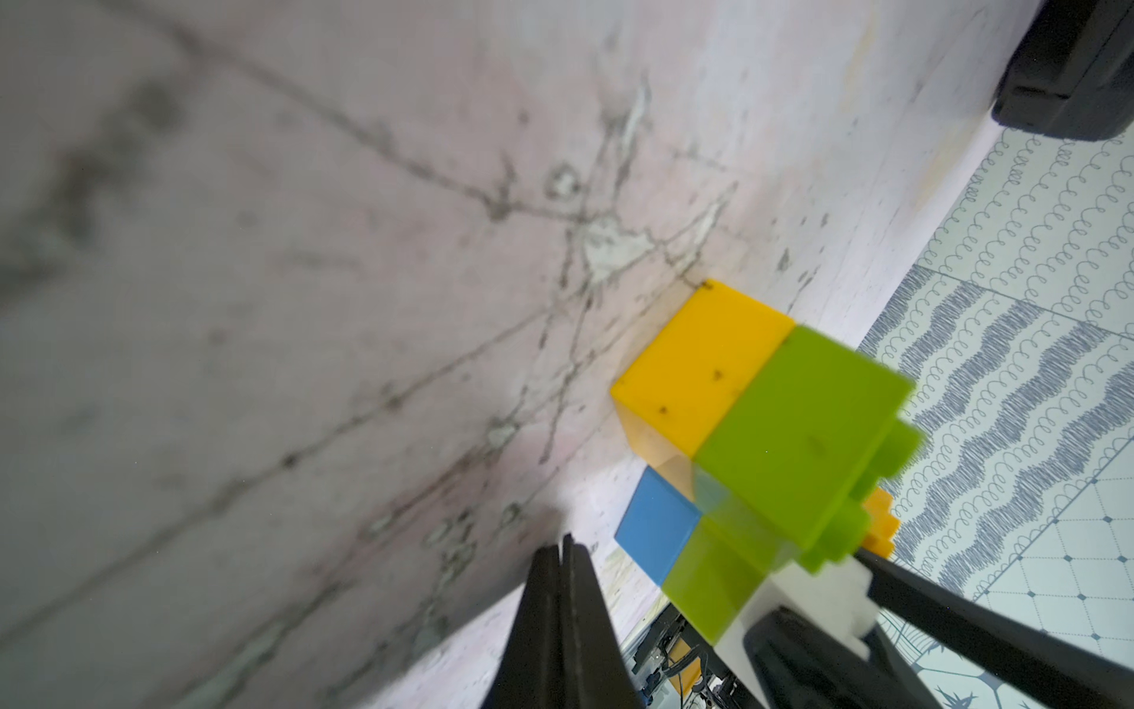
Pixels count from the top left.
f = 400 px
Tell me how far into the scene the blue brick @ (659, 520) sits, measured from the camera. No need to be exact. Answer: Looks like 12 centimetres.
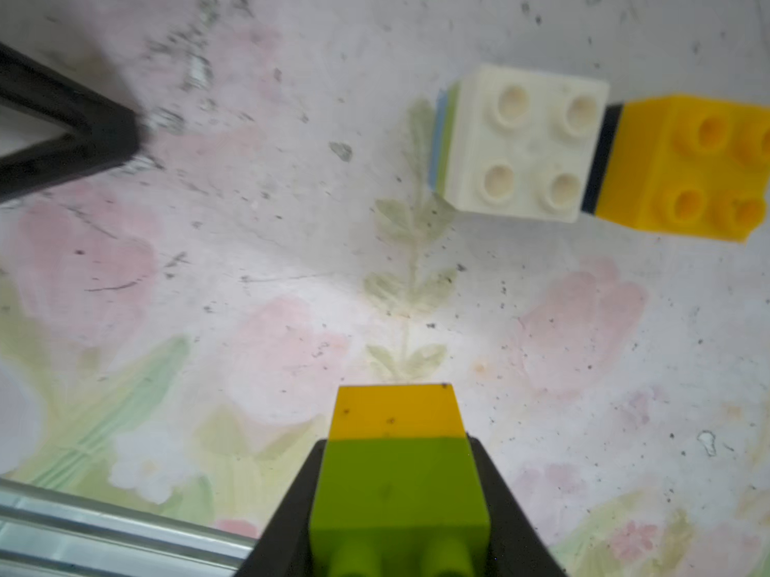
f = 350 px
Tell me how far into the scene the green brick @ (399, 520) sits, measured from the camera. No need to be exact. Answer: Looks like 6 centimetres.
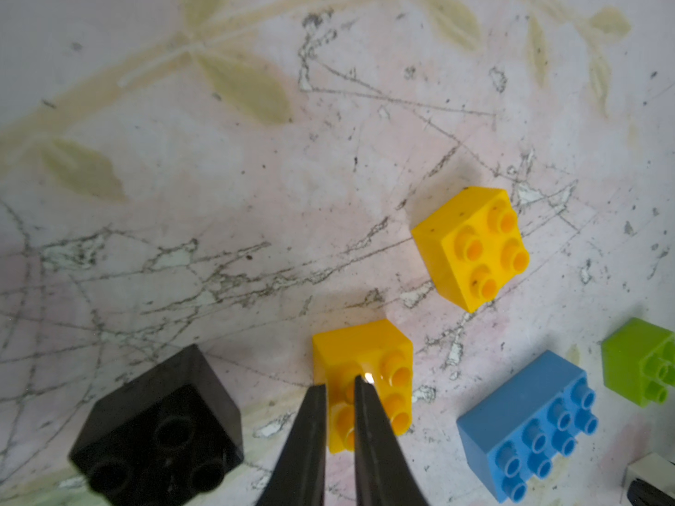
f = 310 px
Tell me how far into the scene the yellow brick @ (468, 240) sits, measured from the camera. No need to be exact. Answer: Looks like 10 centimetres.
